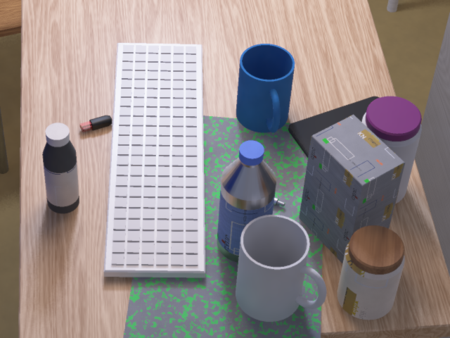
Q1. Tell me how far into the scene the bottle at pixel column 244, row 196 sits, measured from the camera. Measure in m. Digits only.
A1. 1.41

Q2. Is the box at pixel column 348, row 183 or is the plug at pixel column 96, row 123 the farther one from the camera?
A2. plug

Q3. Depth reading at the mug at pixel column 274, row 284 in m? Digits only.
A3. 1.38

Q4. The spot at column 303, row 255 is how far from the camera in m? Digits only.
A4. 1.38

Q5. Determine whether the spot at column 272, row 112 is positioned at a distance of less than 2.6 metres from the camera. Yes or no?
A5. yes

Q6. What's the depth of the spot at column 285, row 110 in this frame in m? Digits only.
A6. 1.65

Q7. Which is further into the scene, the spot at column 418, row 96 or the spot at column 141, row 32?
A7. spot at column 418, row 96

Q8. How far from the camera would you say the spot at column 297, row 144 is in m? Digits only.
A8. 1.65

